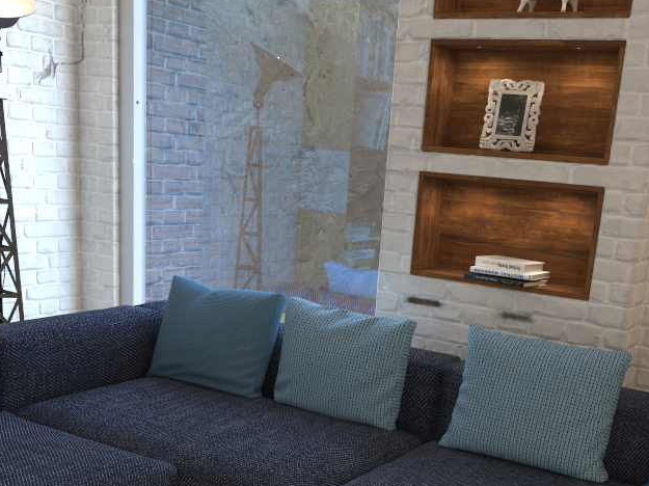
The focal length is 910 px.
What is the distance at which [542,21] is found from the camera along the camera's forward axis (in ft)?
10.2

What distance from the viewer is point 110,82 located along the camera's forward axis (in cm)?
443

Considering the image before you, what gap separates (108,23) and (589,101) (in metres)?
2.29

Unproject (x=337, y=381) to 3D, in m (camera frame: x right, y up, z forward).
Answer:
(0.04, -0.47, 3.08)

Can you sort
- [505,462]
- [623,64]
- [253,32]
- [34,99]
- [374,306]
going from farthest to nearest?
[34,99] → [253,32] → [374,306] → [623,64] → [505,462]

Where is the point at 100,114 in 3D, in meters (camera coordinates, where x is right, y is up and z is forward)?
(-1.04, 0.58, 4.49)

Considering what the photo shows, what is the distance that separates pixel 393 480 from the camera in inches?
98.5

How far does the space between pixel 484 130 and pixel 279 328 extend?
3.41ft

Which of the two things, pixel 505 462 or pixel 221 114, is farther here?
pixel 221 114

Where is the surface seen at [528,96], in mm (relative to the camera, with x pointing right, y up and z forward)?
(702, 494, 3247)

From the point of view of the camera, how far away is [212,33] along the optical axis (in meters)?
4.21

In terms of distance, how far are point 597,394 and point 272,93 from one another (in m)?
2.05

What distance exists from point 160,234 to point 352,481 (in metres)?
2.22

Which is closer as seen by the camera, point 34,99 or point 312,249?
point 312,249

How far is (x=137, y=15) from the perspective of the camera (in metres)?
4.41

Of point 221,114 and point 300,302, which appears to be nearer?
point 300,302

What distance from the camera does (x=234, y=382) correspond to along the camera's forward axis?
331 centimetres

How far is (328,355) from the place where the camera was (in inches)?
123

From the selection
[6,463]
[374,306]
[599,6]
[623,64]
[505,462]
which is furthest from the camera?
[374,306]

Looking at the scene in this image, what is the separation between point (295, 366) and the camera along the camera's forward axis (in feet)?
10.5

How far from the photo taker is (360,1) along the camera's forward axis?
379cm

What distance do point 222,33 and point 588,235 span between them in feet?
6.15

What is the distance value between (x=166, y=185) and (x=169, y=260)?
0.34 metres
